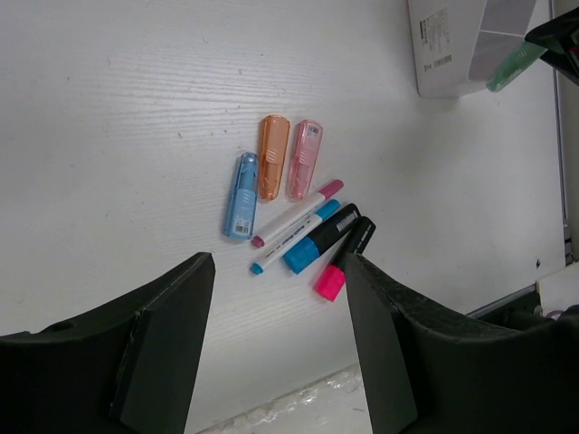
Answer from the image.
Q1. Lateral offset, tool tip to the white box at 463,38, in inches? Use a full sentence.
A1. For the fingers to line up with the white box, the hand should shift 7.9 inches right.

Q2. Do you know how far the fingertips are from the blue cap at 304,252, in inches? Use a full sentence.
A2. Measured from the fingertips, the blue cap at 304,252 is 8.7 inches away.

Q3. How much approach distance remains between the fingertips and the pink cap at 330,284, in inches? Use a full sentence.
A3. The gripper's remaining advance to be level with the pink cap at 330,284 is 4.3 inches.

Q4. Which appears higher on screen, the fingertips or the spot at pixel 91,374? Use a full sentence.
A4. The fingertips are higher in the shot.

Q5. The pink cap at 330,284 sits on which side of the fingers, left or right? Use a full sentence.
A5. The lateral correction needed for the pink cap at 330,284 is to the right.

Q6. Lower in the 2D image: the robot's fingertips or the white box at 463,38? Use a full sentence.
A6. In the 2D image, the robot's fingertips appear lower than the white box at 463,38.

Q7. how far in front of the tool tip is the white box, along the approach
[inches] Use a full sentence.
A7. Looking down the gripper's axis, the fingertips are behind the white box by 12.8 inches.

